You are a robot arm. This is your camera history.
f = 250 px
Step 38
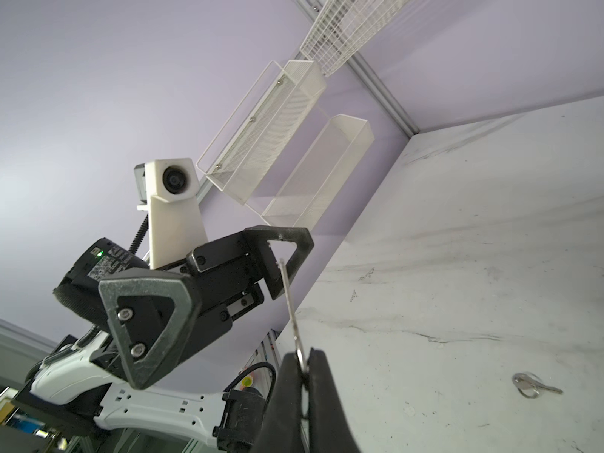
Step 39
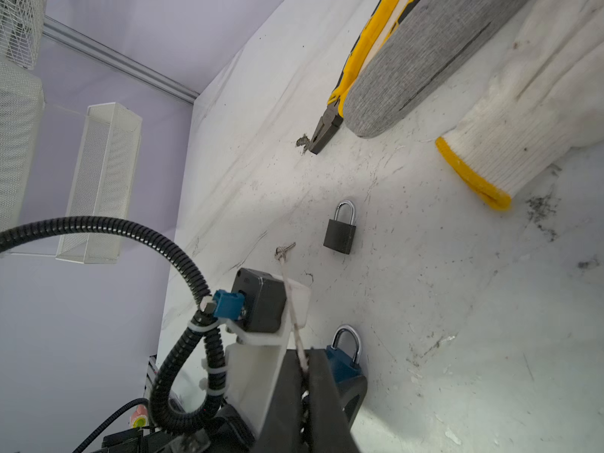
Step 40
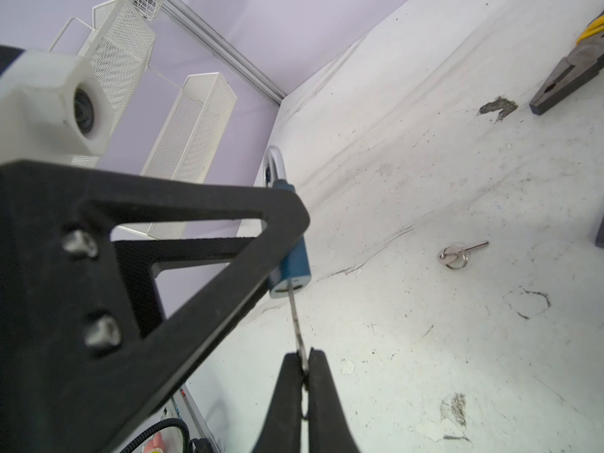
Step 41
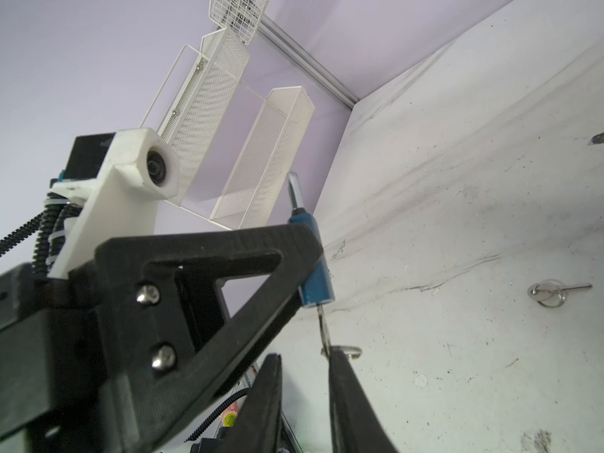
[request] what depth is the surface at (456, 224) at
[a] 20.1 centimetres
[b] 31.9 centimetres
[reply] b
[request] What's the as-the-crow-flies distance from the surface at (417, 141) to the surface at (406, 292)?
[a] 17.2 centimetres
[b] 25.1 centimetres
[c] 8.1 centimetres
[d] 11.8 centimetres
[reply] b
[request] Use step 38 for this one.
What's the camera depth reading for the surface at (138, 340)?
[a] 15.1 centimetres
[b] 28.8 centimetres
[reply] a
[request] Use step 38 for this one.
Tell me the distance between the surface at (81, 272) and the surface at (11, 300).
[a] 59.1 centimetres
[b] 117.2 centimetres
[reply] a
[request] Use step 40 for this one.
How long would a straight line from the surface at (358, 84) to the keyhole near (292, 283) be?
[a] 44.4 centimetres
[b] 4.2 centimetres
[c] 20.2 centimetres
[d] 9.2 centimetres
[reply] a
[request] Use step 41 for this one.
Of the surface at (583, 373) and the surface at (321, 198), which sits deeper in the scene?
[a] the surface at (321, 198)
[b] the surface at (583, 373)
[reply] a
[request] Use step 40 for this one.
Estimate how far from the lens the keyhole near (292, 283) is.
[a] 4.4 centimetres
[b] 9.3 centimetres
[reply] b
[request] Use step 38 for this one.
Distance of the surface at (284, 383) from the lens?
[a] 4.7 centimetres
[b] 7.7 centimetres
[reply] b
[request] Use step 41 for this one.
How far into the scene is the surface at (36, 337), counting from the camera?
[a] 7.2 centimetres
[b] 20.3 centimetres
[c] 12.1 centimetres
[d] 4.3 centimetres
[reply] a
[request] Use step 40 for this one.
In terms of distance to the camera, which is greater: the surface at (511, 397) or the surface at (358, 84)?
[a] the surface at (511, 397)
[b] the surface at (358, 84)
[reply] b
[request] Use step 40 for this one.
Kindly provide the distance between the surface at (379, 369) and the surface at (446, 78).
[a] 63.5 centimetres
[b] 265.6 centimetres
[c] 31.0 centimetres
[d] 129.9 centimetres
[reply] c
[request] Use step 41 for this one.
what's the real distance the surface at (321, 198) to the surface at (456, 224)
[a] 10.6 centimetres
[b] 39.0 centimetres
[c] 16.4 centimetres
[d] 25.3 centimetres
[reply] b
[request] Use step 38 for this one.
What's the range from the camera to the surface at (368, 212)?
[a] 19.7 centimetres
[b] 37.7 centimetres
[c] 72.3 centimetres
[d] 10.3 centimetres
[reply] c
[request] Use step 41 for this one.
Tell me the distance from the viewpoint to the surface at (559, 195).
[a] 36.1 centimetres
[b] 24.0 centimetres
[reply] b
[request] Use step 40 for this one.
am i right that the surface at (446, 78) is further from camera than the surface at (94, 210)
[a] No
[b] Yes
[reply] b
